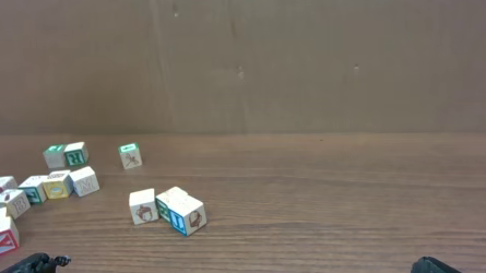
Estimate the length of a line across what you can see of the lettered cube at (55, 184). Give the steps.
True size: about 3.8 cm
Edges: (44, 186), (71, 182)
Apparent size = sqrt((71 - 44)^2 + (186 - 182)^2) = 27 px
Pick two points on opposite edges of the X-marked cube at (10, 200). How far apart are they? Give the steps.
True size: about 3.8 cm
Edges: (3, 192), (21, 213)
Apparent size = sqrt((21 - 3)^2 + (213 - 192)^2) = 28 px
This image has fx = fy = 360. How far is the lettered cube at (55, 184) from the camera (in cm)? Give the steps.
Distance = focal length * true size / apparent size = 360 * 3.8 / 27 = 50.7 cm
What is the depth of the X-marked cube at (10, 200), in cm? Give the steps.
Distance = focal length * true size / apparent size = 360 * 3.8 / 28 = 48.9 cm
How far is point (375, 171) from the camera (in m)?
0.485
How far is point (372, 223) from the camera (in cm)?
39.1
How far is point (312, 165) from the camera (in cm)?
52.0
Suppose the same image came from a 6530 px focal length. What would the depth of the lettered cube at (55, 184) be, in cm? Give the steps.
Distance = focal length * true size / apparent size = 6530 * 3.8 / 27 = 919.0 cm
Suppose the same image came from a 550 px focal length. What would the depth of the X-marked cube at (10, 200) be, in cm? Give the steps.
Distance = focal length * true size / apparent size = 550 * 3.8 / 28 = 74.6 cm
